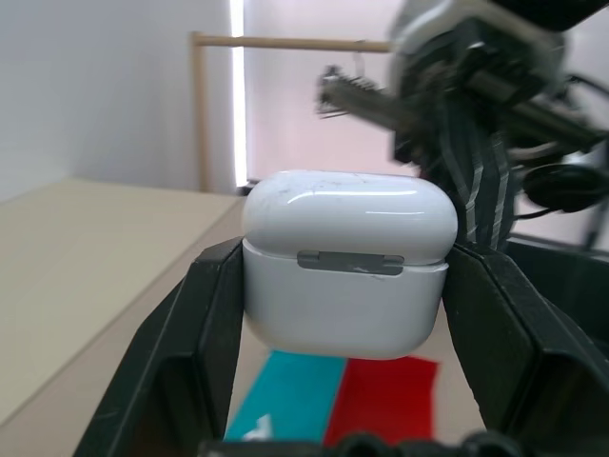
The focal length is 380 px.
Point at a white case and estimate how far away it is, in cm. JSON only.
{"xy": [326, 294], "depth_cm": 8.8}
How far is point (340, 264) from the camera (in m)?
0.085
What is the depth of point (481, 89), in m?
0.130
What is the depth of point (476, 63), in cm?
12.8
